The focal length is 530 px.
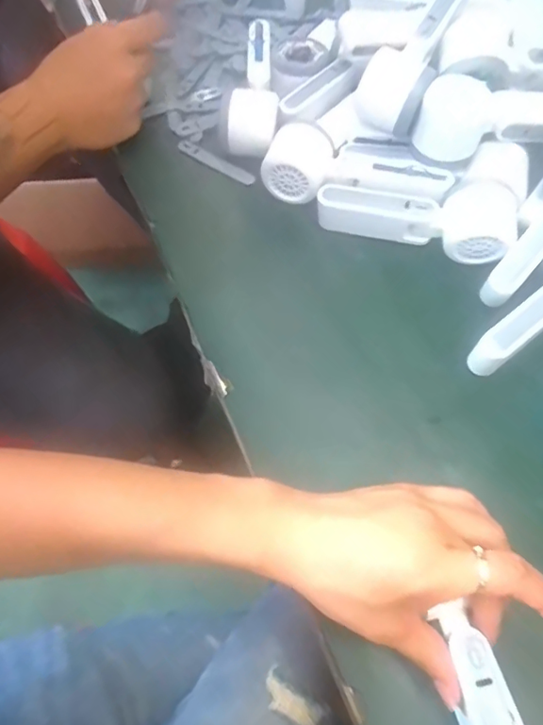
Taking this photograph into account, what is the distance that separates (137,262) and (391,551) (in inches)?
42.29

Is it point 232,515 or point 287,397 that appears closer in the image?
point 232,515

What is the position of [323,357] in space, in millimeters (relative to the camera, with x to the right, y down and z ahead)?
(46, -5, 459)

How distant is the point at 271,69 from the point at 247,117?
7.1 cm

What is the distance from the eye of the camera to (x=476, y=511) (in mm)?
315

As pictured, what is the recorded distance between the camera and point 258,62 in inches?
20.69

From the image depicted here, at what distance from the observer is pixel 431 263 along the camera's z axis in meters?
0.471

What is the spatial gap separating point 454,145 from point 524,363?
0.197 meters

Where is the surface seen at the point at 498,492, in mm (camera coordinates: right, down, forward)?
(166, 95, 386)

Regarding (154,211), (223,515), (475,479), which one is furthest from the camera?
(154,211)

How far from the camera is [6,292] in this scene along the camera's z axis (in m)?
0.524

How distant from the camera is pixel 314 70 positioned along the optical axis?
1.717ft

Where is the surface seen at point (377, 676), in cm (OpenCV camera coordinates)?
(6.8, 20.0, 33.6)

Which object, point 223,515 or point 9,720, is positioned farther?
point 9,720

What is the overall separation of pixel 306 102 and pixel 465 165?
16.3 centimetres

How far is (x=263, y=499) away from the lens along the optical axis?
32.1 centimetres

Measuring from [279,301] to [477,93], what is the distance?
0.242 metres

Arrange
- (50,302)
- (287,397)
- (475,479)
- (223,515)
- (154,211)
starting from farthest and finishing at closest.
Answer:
(50,302), (154,211), (287,397), (475,479), (223,515)

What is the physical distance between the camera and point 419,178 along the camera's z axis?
464 millimetres

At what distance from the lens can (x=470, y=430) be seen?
1.340 ft

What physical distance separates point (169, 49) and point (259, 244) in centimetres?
27.5

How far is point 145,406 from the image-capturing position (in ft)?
2.157
